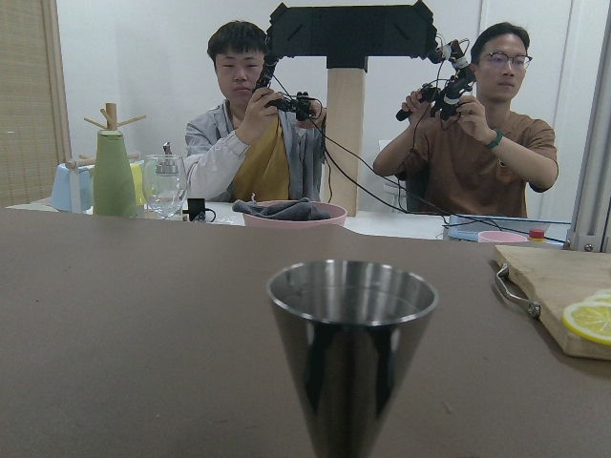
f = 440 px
- Please determine whether the point at (496, 392) is closer to the camera than the point at (404, 40).
- Yes.
- How do the point at (106, 428) and the point at (400, 378) compare, which is closer to the camera? Answer in a sentence.
- That would be the point at (400, 378).
- Which one is more in the foreground, the point at (138, 167) or the point at (159, 347)? Answer in a sentence.
- It's the point at (159, 347).
- How far off is the point at (50, 84) from whoever took this picture? Tell me briefly.
- Approximately 1.818 m.
- Find the distance between the point at (106, 428) and the point at (496, 392). Tell me briefly.
- Roughly 0.227 m.
